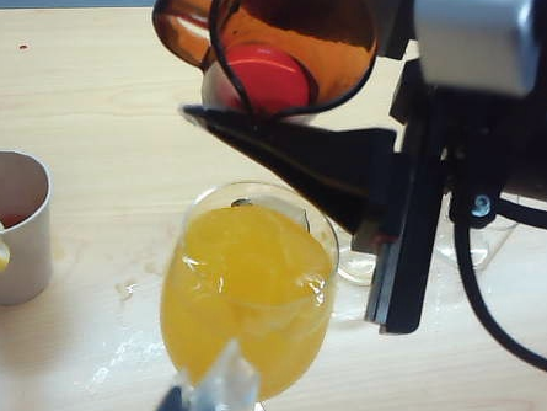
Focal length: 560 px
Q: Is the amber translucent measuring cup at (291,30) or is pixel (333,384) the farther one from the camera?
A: Pixel (333,384)
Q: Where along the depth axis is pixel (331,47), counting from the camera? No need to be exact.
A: About 8 inches
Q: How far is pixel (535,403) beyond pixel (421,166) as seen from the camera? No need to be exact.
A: About 9 inches
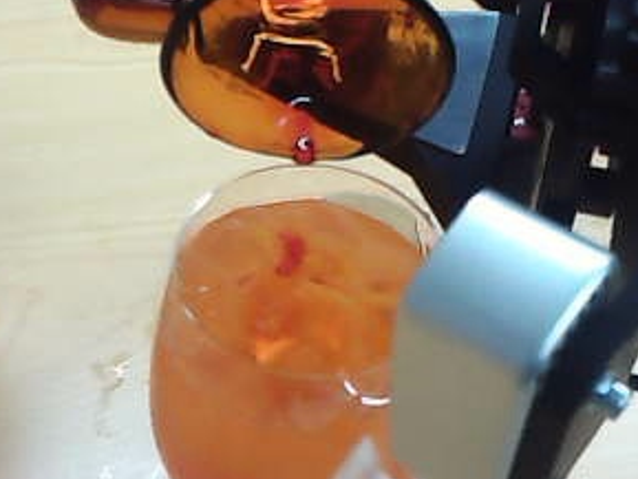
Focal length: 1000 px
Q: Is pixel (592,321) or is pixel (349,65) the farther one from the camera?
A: Pixel (349,65)
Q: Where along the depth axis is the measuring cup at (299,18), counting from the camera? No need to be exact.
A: About 8 inches
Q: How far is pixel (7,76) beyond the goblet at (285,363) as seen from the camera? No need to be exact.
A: About 13 inches
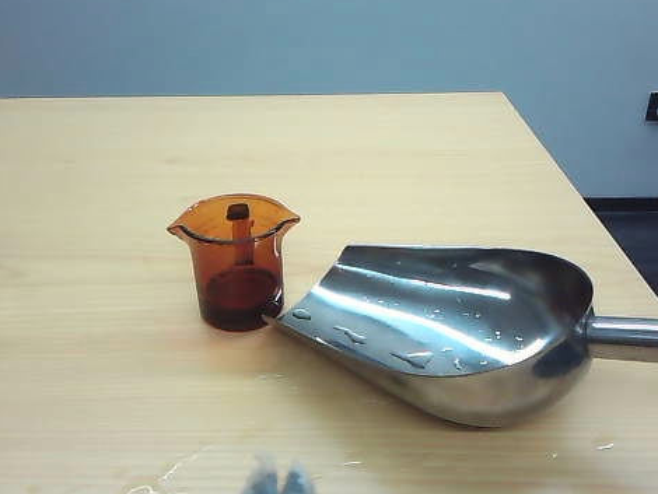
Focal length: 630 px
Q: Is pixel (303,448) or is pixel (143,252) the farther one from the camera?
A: Pixel (143,252)
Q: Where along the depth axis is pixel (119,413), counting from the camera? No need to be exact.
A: About 12 inches
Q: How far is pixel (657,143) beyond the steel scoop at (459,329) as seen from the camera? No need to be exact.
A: About 65 inches
